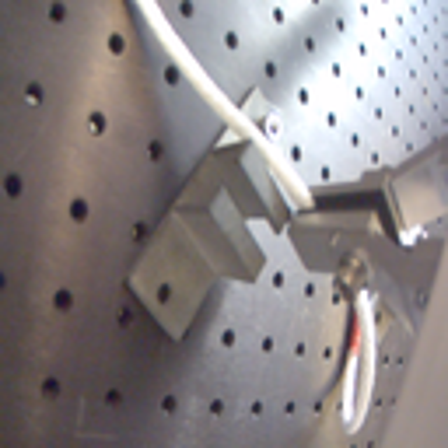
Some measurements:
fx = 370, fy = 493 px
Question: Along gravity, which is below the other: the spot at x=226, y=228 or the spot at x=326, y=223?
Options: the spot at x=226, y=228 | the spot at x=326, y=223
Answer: the spot at x=226, y=228

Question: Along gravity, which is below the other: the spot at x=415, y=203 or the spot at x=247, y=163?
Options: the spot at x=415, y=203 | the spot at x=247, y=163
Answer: the spot at x=247, y=163

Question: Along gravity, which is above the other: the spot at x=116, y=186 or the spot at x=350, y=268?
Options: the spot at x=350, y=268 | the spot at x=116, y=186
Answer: the spot at x=350, y=268

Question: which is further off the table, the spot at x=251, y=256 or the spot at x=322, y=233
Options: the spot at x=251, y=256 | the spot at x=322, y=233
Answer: the spot at x=322, y=233

